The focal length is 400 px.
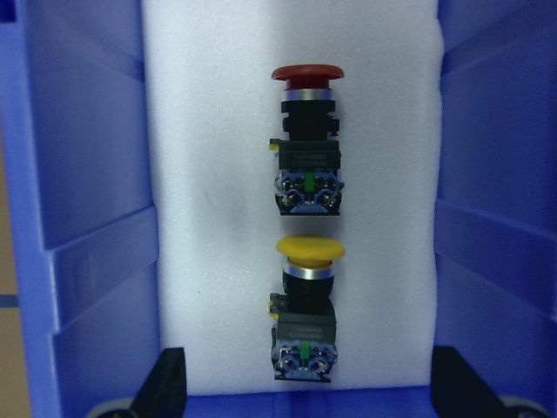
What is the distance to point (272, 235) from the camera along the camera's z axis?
233mm

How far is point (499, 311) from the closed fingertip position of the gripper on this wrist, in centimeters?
8.6

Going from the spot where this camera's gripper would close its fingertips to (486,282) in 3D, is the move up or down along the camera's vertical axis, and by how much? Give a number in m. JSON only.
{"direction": "up", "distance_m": 0.024}

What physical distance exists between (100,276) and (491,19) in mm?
200

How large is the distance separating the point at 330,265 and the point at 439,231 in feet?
0.219

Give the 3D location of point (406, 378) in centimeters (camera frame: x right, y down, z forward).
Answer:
(7.5, 10.4, 24.5)

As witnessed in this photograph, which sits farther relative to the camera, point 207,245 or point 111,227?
point 207,245

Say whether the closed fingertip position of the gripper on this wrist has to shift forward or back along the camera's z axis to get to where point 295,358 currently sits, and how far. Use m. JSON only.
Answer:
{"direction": "forward", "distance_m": 0.044}

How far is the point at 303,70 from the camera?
188 millimetres

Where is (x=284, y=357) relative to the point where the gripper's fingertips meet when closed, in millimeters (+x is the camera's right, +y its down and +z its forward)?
(-11, 17, 44)

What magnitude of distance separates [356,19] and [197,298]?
7.10 inches

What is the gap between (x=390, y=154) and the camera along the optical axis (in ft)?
0.741

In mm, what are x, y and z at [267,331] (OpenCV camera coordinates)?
(-9, 73, 240)

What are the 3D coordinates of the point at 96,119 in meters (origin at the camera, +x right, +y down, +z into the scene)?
(-0.079, -0.038, 0.171)

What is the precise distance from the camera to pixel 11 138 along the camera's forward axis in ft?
0.438

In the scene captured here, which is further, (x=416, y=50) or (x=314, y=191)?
(x=416, y=50)

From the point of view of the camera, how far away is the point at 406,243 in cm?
23.4

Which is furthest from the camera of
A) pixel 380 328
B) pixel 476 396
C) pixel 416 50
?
pixel 380 328

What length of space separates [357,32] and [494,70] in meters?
0.076

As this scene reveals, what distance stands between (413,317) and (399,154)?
0.318 ft

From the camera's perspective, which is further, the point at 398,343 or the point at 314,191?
the point at 398,343

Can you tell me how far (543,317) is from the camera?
0.148 meters

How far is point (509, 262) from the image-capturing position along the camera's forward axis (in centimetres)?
16.5

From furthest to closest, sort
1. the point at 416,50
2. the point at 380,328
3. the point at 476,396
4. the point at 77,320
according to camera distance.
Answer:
the point at 380,328
the point at 416,50
the point at 77,320
the point at 476,396

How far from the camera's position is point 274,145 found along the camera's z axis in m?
0.202

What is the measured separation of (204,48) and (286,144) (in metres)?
0.077

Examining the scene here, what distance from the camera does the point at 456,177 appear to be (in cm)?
20.7
